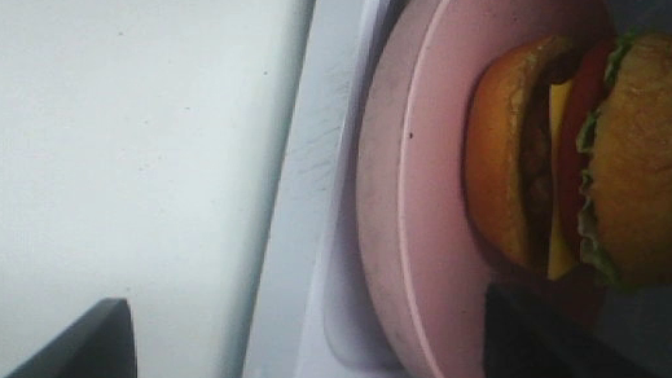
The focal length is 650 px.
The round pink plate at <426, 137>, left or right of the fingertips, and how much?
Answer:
5.4cm right
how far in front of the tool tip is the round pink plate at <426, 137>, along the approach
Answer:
15.0cm
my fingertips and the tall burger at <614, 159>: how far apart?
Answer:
15.4cm
